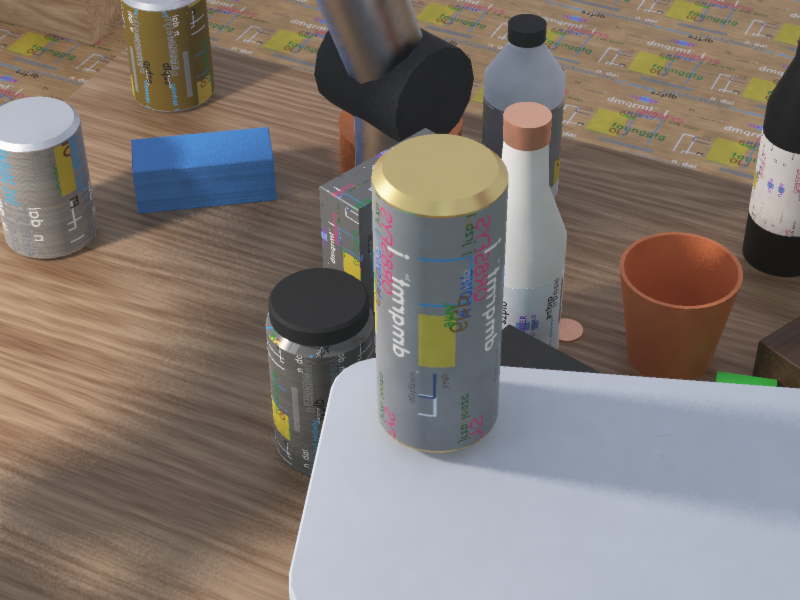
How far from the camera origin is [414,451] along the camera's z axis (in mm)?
664

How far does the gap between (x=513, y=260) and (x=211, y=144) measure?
372 millimetres

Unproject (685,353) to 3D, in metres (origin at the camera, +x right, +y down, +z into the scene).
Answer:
(0.201, 0.038, 1.084)

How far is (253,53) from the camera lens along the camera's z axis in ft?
10.724

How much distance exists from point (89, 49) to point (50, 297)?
2.199 metres

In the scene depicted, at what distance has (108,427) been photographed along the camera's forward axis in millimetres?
1080

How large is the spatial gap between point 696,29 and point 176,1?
2200mm

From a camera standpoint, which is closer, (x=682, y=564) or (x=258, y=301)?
(x=682, y=564)

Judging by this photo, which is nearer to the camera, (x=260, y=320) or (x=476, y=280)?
(x=476, y=280)

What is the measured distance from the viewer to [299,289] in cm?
98.5

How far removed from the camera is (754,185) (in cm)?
118.1

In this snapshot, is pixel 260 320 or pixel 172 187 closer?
pixel 260 320

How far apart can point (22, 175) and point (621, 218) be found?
1.565ft

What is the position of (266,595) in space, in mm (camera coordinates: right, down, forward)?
(-83, 185, 965)

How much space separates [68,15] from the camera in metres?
3.272

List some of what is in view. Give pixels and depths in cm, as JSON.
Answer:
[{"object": "block", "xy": [203, 170], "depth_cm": 125.3}, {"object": "jar", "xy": [312, 353], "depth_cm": 96.5}]

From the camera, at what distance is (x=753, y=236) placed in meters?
1.197

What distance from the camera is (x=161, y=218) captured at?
1.266m
